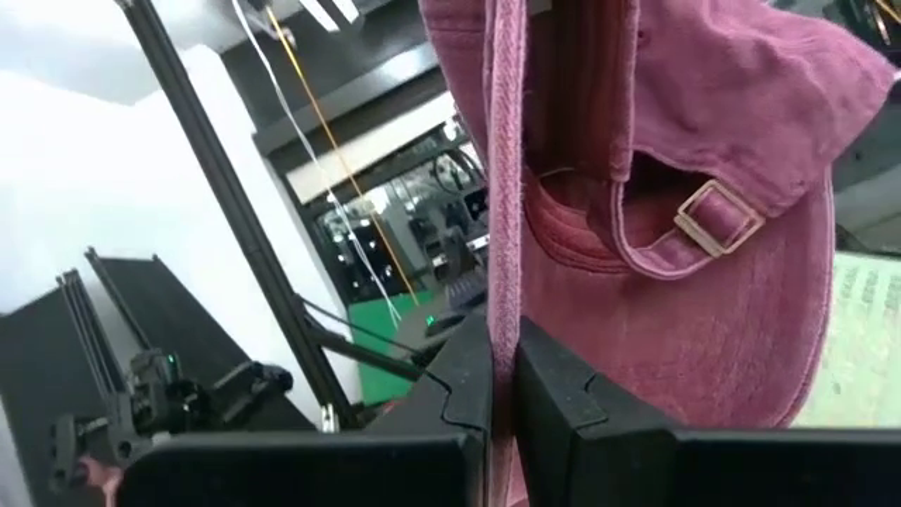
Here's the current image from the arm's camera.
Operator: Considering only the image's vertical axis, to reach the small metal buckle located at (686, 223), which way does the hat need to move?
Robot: Down
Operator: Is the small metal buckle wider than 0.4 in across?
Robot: Yes
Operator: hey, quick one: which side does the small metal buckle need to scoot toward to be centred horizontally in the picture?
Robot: Left
